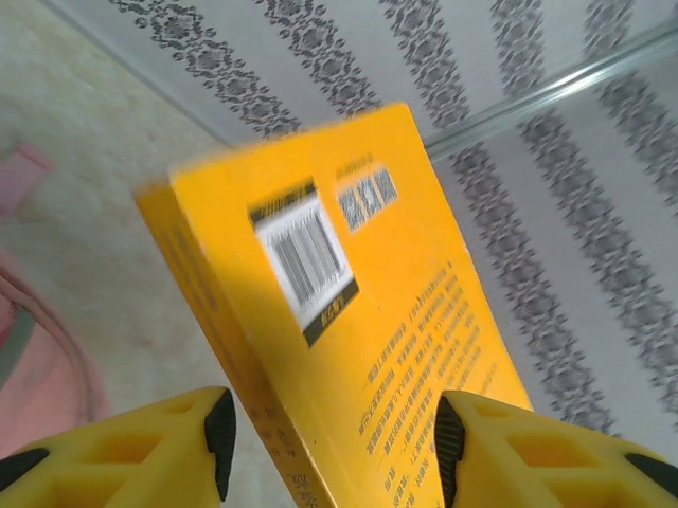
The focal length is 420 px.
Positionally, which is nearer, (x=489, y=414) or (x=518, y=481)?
(x=518, y=481)

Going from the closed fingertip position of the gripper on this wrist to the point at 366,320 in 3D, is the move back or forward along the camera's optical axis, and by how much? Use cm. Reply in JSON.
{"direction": "forward", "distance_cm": 3.9}

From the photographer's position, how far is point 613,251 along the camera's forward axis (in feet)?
2.113

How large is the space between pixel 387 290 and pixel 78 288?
30.1cm

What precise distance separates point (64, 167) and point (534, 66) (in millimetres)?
722

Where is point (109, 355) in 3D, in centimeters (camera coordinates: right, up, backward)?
(-18.5, -8.1, -34.4)

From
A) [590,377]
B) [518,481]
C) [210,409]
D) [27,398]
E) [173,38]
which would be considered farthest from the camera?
[590,377]

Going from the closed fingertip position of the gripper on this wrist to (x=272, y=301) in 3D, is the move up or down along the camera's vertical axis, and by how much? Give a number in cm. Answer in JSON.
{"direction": "up", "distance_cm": 2.4}

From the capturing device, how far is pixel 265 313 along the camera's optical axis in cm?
9.9

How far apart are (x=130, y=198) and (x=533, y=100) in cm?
69.8

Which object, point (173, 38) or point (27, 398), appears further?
point (173, 38)

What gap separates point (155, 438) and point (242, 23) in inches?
22.60

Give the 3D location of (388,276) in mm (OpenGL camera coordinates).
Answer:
(20, -7, -149)

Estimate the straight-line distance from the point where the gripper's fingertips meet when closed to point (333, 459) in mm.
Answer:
22

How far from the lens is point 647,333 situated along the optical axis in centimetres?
59.6

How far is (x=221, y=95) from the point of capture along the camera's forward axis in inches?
24.44

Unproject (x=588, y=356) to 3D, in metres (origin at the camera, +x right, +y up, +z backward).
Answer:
(0.386, -0.149, -0.621)

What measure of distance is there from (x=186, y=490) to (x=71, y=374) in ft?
0.987

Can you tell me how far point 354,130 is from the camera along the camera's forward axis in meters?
0.153

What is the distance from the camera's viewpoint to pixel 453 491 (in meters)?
0.082

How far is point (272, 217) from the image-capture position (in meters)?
0.107

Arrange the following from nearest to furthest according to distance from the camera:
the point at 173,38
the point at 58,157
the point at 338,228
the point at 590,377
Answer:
the point at 338,228 < the point at 58,157 < the point at 173,38 < the point at 590,377

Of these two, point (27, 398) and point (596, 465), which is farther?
point (27, 398)

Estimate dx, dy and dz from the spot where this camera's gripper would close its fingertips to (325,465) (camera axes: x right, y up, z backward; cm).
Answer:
(-0.2, -1.8, -1.1)

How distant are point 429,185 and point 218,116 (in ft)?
1.779

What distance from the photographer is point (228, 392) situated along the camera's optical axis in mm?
90

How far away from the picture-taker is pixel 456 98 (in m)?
0.739
